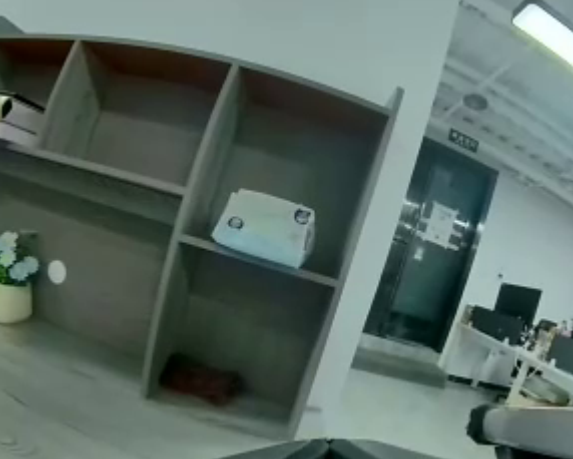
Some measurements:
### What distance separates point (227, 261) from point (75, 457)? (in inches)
approximately 16 in

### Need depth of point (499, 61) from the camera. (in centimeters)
approximately 191 cm

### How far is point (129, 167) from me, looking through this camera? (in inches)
approximately 23 in

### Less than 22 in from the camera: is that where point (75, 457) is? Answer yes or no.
yes

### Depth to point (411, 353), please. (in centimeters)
approximately 313 cm

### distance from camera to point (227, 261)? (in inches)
approximately 23 in

